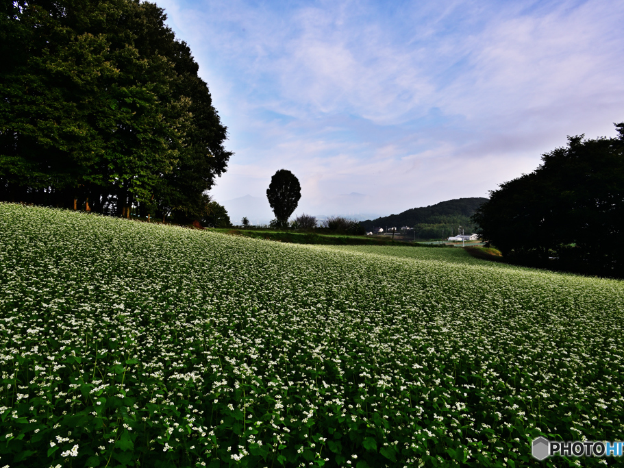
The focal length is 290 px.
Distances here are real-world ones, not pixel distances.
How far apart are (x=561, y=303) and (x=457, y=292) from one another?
3967 mm

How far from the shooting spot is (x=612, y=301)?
13.8m

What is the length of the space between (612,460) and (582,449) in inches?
14.4

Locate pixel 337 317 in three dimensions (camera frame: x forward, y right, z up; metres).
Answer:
(8.78, 0.75, -2.53)

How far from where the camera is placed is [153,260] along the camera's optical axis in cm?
1289

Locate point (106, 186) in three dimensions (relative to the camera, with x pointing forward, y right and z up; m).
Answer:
(28.21, -20.51, 4.74)

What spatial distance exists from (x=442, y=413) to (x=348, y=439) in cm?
175

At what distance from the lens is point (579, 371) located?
6714mm

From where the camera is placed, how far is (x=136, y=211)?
34705 mm

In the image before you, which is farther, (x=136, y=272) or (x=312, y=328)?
(x=136, y=272)

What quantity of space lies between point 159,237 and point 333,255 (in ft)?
40.8

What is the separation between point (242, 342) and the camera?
663 centimetres

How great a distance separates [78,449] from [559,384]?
823 cm

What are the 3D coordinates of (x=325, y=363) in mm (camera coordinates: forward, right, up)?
(6215, 280, -2769)

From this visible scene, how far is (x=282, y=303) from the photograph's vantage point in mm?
9412

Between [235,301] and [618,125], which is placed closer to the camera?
[235,301]

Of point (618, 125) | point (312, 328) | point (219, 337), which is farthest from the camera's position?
point (618, 125)

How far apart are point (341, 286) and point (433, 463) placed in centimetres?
909

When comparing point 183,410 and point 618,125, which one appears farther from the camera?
point 618,125

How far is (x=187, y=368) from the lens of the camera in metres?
5.37

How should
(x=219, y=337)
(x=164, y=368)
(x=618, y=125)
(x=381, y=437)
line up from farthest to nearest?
(x=618, y=125) > (x=219, y=337) > (x=164, y=368) > (x=381, y=437)

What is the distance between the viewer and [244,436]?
12.1 feet

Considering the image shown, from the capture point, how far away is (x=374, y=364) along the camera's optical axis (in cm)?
613
